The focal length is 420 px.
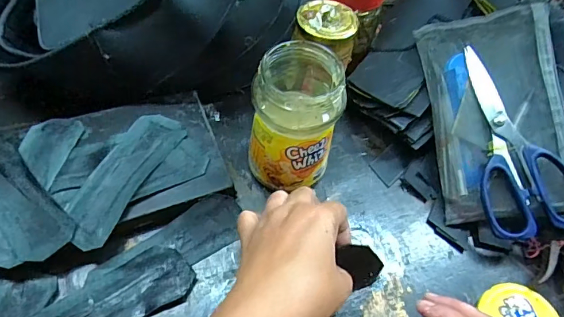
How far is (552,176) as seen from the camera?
15.64 inches

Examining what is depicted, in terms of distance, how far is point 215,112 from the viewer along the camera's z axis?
0.46m

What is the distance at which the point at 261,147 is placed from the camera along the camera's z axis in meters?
0.37

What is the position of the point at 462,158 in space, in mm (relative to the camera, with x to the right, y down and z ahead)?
(175, 0, 407)

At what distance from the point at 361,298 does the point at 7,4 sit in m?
0.43

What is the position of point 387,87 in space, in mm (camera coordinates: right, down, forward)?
(111, -75, 440)

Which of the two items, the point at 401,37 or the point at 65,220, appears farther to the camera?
the point at 401,37

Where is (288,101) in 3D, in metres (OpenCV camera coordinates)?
(0.005, -0.043, 0.316)

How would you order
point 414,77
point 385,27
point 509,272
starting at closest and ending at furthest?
point 509,272, point 414,77, point 385,27

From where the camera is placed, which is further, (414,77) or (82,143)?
(414,77)

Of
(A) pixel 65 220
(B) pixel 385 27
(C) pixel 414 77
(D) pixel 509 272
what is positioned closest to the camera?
(A) pixel 65 220

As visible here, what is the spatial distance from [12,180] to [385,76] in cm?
37.6

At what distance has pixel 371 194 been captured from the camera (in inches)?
16.56

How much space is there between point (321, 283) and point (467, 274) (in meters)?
0.18

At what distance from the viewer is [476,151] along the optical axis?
15.91 inches

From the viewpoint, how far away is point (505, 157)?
1.294 ft

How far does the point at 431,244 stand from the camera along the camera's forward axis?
395 mm

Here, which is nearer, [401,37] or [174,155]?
[174,155]

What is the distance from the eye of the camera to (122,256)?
0.36 meters

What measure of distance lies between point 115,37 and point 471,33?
1.157 ft

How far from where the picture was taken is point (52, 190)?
36.3 cm

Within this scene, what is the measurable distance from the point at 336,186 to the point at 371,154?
2.31 inches

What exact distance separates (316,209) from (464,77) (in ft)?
0.73
